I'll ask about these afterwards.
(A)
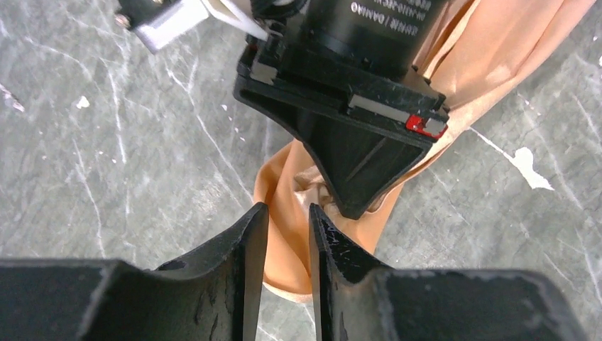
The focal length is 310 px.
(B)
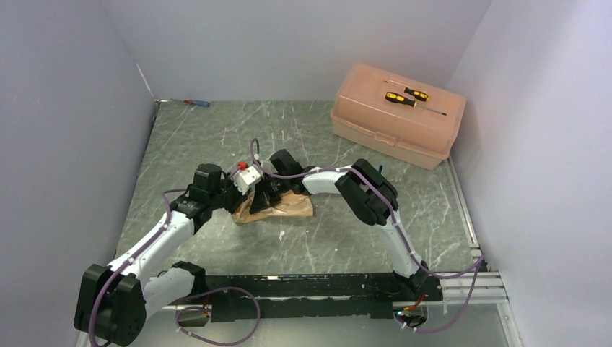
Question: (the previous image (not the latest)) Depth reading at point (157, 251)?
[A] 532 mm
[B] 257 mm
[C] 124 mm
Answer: [B] 257 mm

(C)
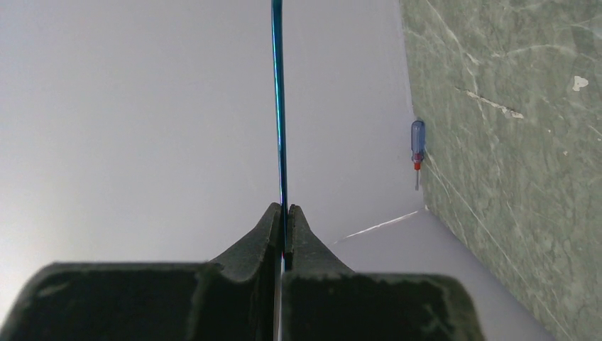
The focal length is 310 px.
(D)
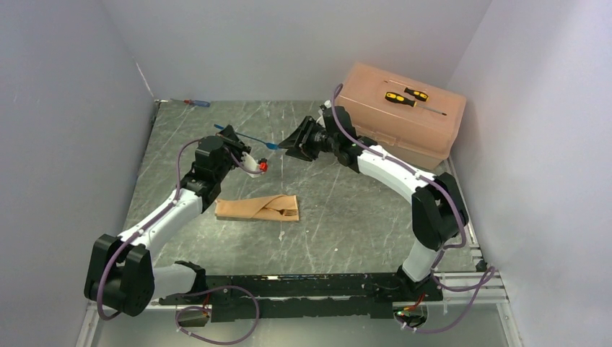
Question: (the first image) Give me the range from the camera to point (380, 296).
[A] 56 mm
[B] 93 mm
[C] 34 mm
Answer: [C] 34 mm

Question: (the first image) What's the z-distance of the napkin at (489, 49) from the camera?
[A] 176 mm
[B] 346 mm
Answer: [A] 176 mm

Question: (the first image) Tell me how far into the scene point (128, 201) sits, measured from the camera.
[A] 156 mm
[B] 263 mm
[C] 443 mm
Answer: [B] 263 mm

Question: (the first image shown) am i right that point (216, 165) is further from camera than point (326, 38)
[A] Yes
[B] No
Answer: [A] Yes

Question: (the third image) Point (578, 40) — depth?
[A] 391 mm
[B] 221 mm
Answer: [B] 221 mm

